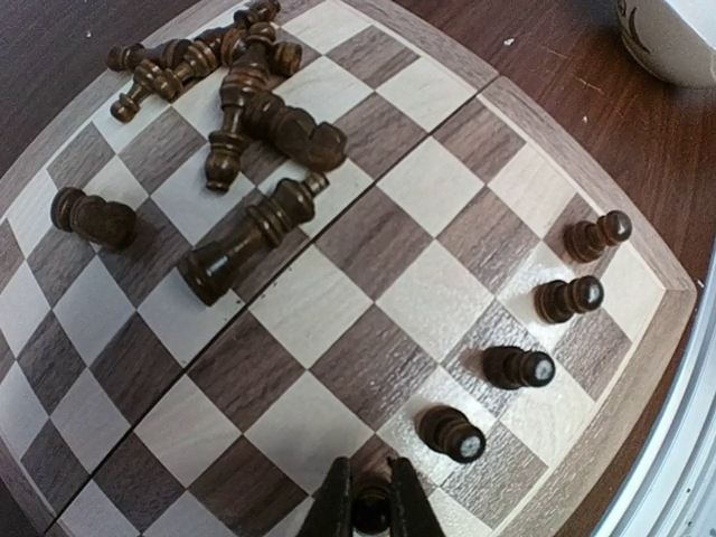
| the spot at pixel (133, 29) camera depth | 16.9 cm |
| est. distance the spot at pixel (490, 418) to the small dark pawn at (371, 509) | 5.5 cm |
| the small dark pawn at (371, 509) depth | 8.2 cm |
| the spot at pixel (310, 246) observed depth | 12.4 cm |
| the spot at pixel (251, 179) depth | 12.7 cm |
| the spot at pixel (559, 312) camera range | 11.6 cm |
